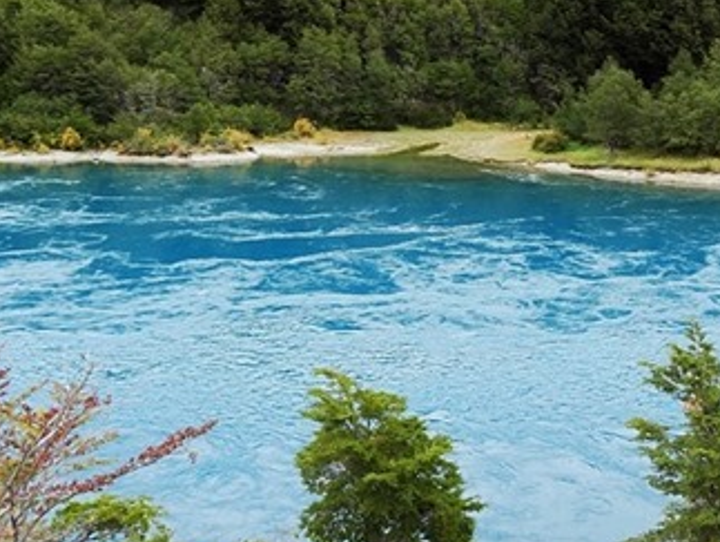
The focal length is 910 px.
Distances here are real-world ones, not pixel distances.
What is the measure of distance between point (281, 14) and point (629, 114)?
25343mm

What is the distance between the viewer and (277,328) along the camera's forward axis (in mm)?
20546

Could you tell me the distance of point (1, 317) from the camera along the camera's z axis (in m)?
21.6

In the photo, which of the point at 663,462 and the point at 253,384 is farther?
the point at 253,384

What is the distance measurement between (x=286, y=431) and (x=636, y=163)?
27284 mm

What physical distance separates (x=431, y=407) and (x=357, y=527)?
311 inches

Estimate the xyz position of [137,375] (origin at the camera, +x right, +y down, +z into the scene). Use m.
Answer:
(-4.29, 2.02, 17.91)

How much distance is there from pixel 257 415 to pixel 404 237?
13058 mm

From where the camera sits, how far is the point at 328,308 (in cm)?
2197

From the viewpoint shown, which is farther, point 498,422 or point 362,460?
point 498,422

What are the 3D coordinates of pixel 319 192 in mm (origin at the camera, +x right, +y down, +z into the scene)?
(-1523, -3054, 35472)

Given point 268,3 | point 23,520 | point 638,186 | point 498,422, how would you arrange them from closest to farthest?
point 23,520 < point 498,422 < point 638,186 < point 268,3

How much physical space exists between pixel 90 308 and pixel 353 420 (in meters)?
14.7

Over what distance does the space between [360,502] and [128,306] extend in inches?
591

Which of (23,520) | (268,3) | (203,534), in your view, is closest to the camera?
(23,520)

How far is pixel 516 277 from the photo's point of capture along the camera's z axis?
2413 cm

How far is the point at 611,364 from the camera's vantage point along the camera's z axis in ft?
58.4

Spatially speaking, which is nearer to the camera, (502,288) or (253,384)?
(253,384)

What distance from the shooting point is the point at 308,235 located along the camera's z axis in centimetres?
2890

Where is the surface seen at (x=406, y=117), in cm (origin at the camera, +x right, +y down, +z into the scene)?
(271, -876, 5133)

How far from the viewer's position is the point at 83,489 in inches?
254

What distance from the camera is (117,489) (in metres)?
13.5

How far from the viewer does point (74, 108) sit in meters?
46.4
